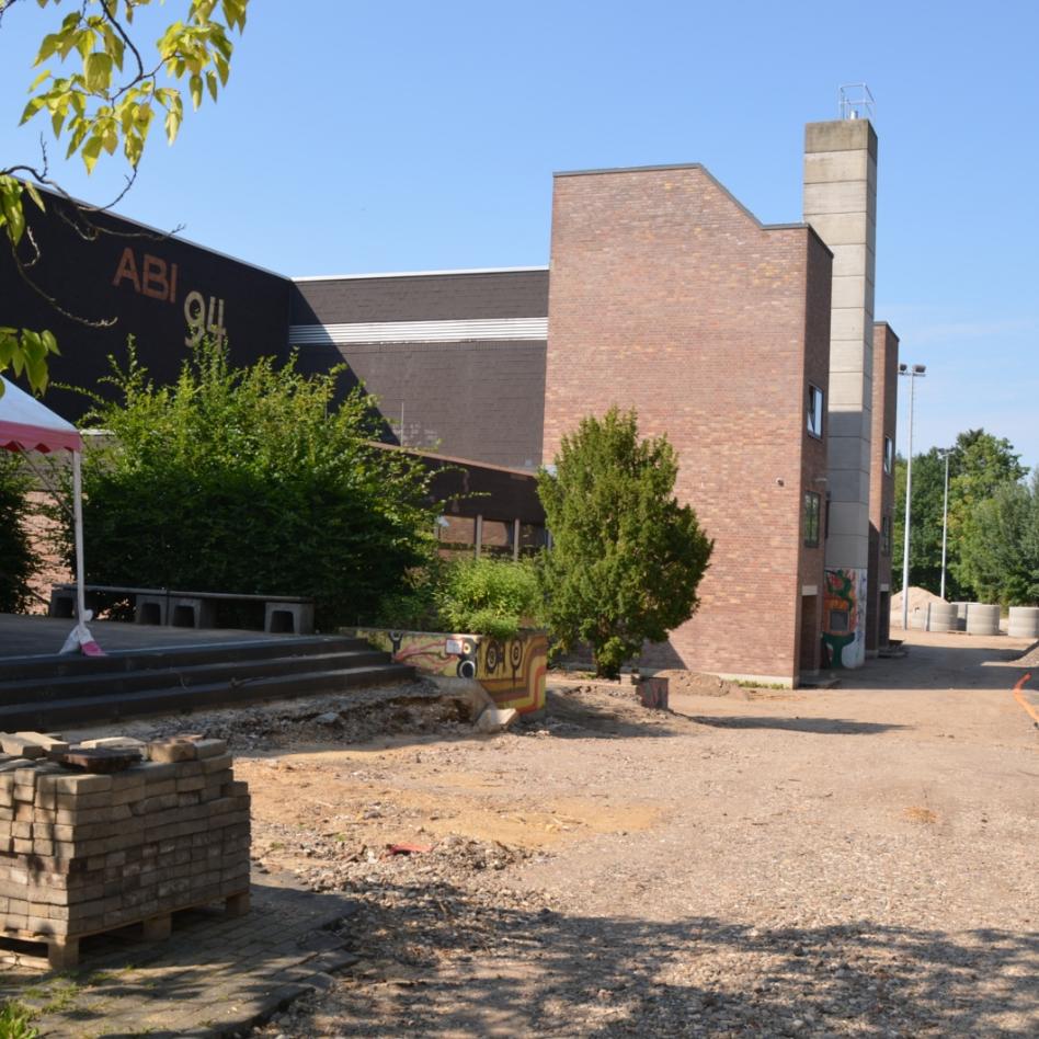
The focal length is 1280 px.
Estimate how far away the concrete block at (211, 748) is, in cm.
619.9
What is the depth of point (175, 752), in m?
6.066
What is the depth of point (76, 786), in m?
5.531
